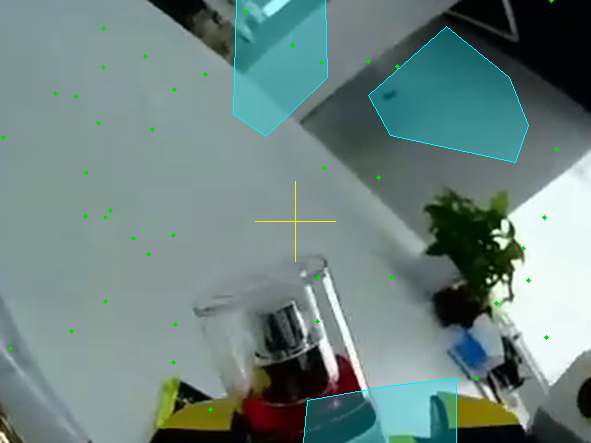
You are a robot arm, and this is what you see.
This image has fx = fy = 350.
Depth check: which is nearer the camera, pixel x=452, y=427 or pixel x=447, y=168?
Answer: Pixel x=452, y=427
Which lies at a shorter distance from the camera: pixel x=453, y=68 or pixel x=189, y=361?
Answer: Pixel x=189, y=361
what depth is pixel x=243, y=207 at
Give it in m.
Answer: Roughly 0.43 m
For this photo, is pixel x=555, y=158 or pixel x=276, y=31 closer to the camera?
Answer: Pixel x=555, y=158
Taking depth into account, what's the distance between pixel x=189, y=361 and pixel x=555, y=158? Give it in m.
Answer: Roughly 2.74 m
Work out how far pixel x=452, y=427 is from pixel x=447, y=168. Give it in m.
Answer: Roughly 2.71 m
